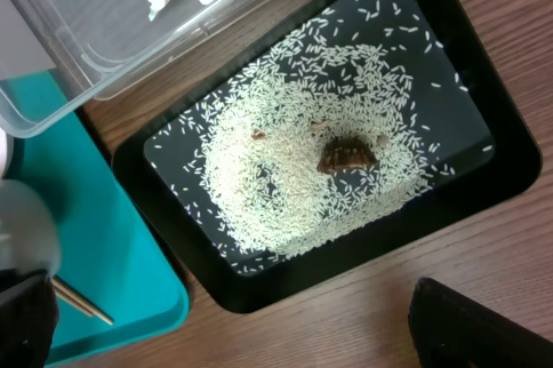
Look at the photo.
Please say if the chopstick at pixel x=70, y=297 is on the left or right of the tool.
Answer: Left.
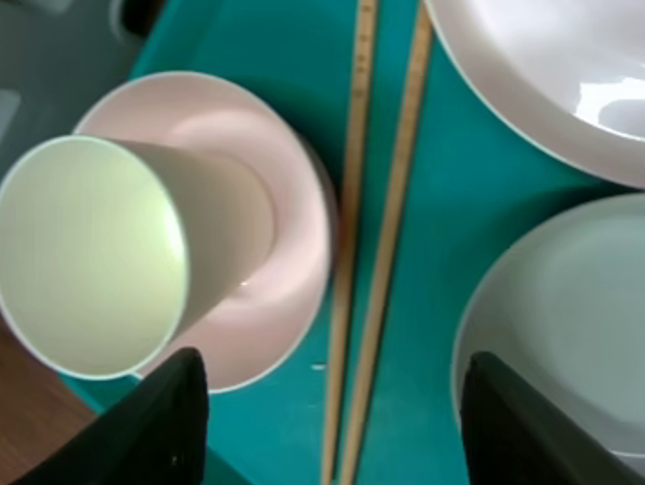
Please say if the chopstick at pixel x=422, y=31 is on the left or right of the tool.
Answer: Right.
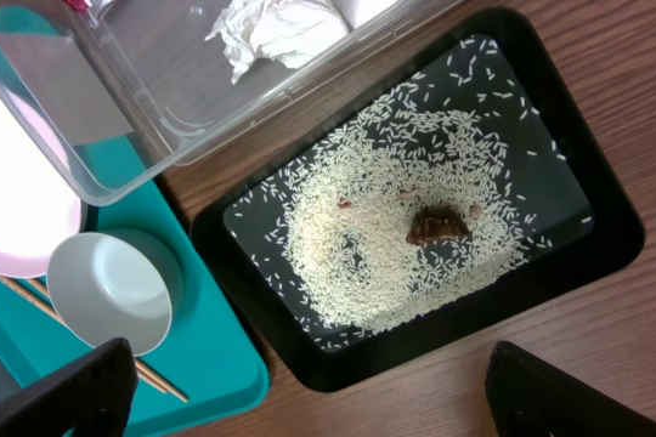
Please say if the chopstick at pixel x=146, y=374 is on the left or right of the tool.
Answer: Left.
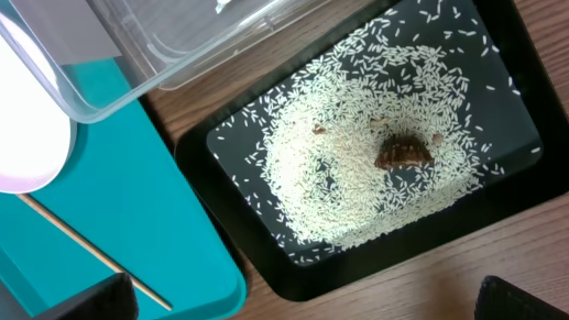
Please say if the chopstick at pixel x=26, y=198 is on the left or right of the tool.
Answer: Left.
